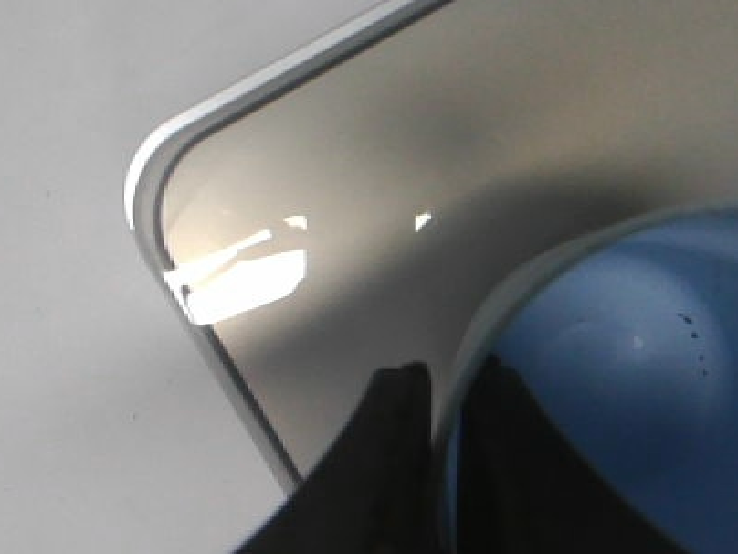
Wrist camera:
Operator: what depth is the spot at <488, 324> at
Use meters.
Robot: 0.178 m
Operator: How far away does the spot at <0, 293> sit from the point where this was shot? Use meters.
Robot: 0.218 m
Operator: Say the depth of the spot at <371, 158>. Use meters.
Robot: 0.180 m
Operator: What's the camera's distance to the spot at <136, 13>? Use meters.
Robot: 0.212 m
